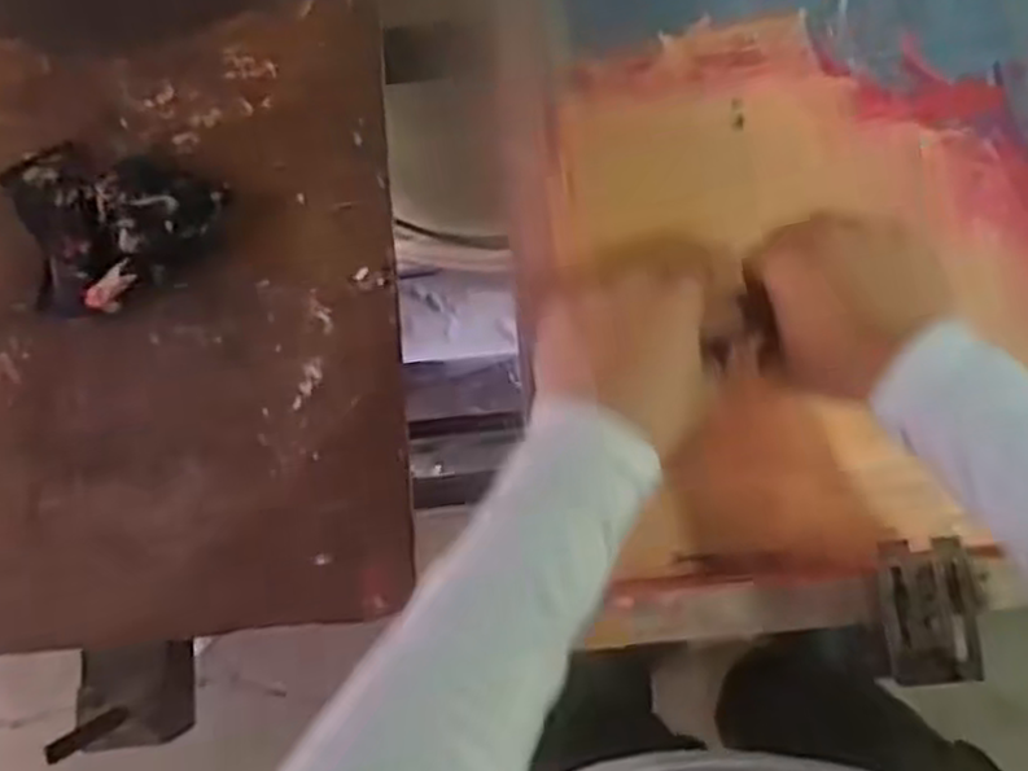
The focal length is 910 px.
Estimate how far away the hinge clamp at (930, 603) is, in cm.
52.9
